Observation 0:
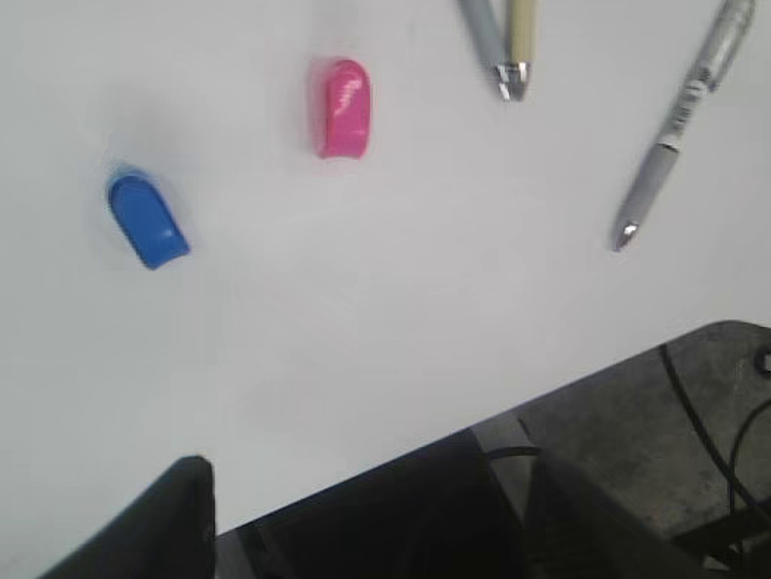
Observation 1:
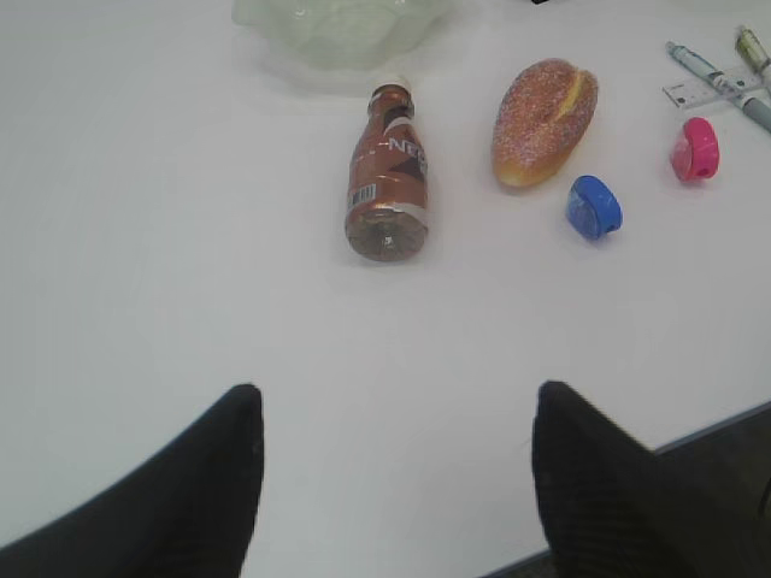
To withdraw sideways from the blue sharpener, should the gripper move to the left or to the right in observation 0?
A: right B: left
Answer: A
